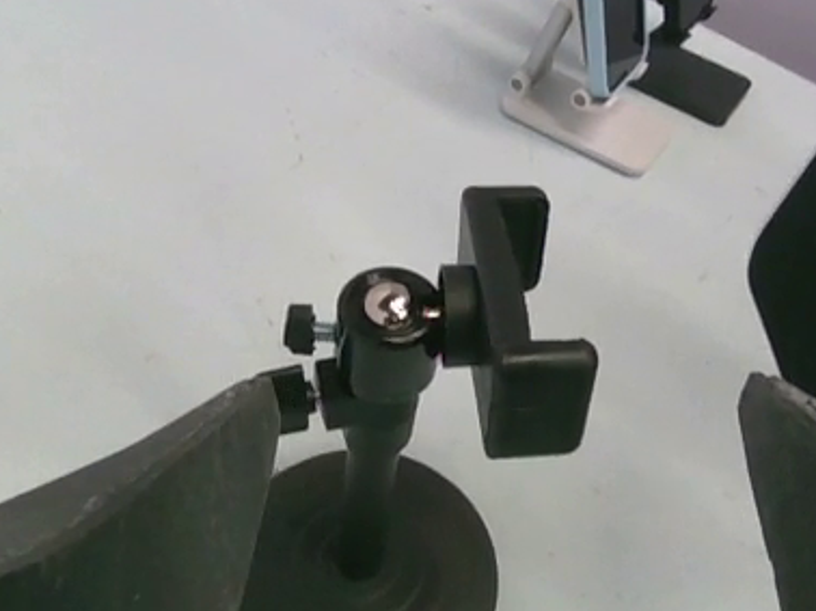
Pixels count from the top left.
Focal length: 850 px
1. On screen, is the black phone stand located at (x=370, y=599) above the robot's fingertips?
nope
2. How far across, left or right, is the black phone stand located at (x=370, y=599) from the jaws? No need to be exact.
left by 6 centimeters
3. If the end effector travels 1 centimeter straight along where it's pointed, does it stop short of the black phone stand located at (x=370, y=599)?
yep
